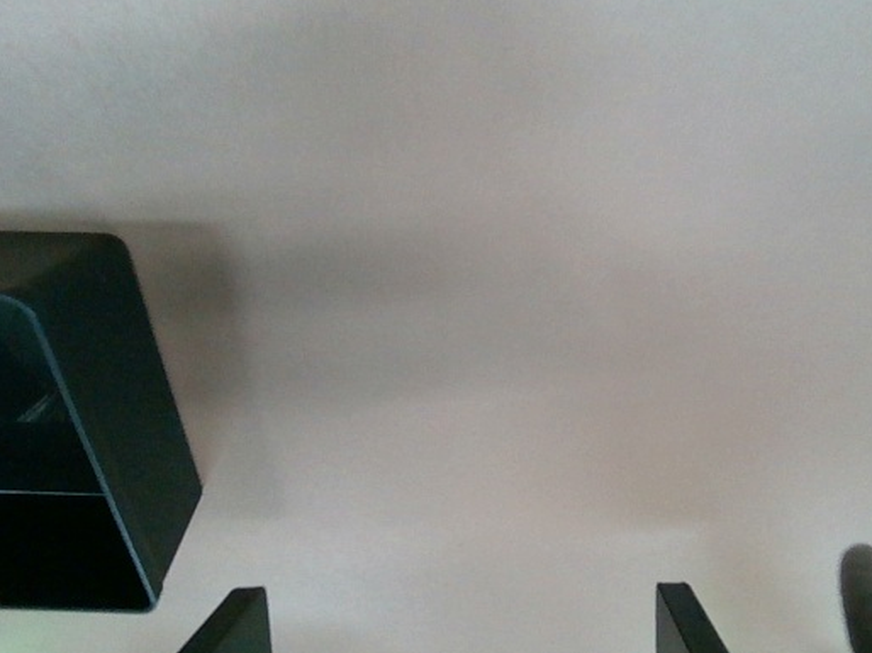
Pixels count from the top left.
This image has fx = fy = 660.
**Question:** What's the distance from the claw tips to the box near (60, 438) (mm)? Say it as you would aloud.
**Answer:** Four hundred thirty-eight millimetres.

